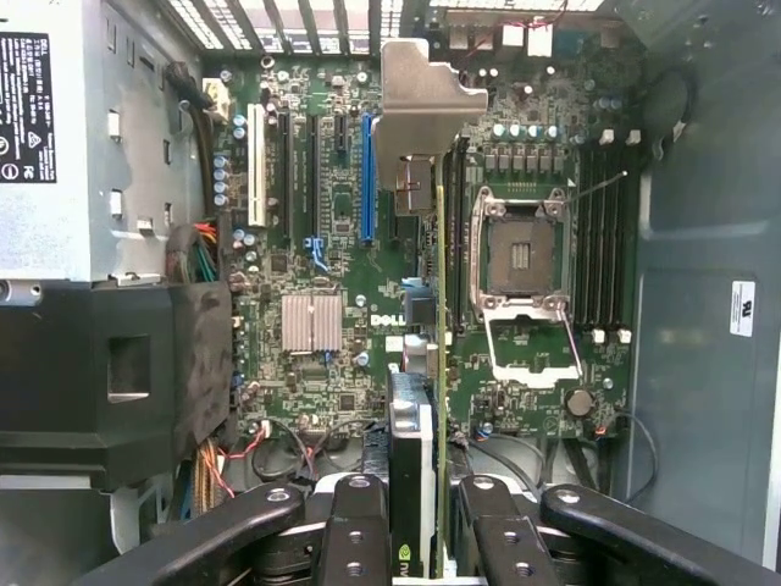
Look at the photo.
The open cpu socket would end up on which side, right or left, if the picture were turned through 180°? -> Left
Is the claim 'the open cpu socket is nearer the camera than the gpu' true? -> No
If I push the open cpu socket from its left side, will it move toward the centre or away from the centre of the photo? -> Away from the centre
Suppose someone insists the open cpu socket is not farther from the camera than the gpu. Are they right or wrong? -> Wrong
